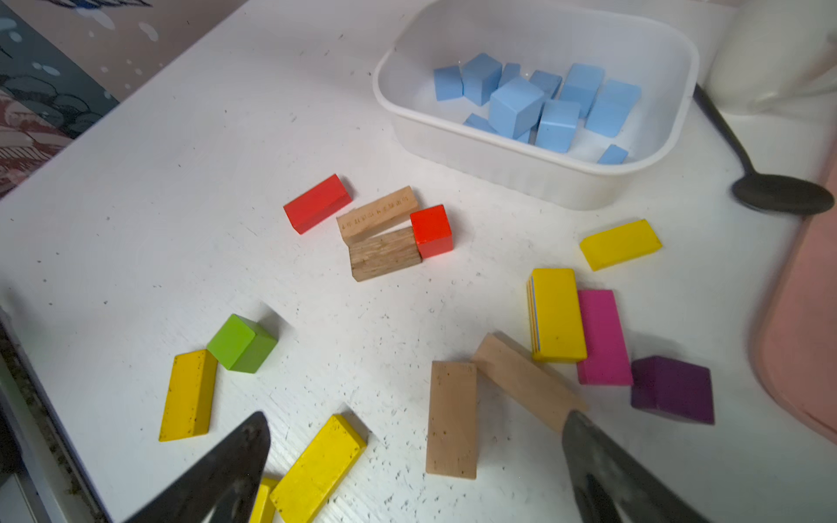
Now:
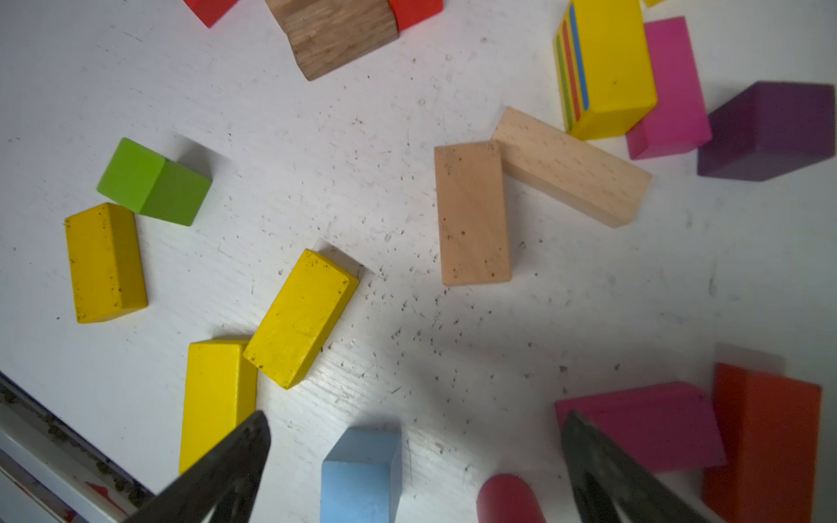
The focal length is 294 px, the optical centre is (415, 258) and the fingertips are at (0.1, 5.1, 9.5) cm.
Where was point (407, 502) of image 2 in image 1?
out of view
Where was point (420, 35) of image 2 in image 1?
[436, 263]
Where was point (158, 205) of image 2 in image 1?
[241, 364]
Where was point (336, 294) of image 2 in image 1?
[348, 458]
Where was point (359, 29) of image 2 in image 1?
[396, 260]
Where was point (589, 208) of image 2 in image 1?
[543, 421]
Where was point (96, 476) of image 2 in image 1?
out of view
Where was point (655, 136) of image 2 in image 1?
[592, 375]
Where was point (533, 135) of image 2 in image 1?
[504, 358]
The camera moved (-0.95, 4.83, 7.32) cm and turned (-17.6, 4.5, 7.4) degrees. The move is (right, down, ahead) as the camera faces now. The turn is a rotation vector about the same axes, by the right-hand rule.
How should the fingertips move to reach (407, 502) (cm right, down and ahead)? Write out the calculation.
Match in image 1: out of view, so can't triangulate
Depth by eye: about 14.7 cm
Right of the camera: about -0.5 cm
Down from the camera: about 11.4 cm
Offset = (right, down, depth) - fingertips = (-0.5, 11.4, 14.7) - (0.1, 5.1, 9.5) = (-0.6, 6.3, 5.2) cm
If I closed now, would that point be between the fingertips? no
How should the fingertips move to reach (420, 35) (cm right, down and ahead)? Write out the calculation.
Match in image 1: (436, 263)
Lens distortion: small, but non-square pixels can throw off triangulation
Depth by eye: about 17.3 cm
Right of the camera: about 0.3 cm
Down from the camera: about -12.2 cm
Offset = (right, down, depth) - fingertips = (0.3, -12.2, 17.3) - (0.1, 5.1, 9.5) = (0.2, -17.3, 7.8) cm
If I closed now, would that point be between the fingertips? no
